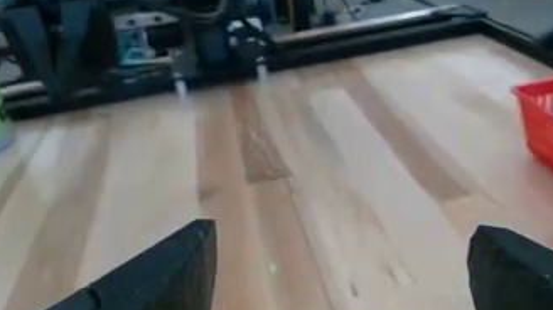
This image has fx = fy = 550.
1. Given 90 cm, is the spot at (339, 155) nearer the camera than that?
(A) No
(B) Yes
B
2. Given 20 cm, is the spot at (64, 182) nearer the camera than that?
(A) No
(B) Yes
A
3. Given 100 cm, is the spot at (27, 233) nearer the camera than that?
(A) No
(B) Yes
B
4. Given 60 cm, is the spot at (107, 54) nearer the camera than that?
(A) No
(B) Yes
B
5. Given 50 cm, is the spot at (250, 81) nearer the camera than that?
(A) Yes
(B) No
B
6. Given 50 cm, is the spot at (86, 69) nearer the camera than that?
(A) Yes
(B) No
A
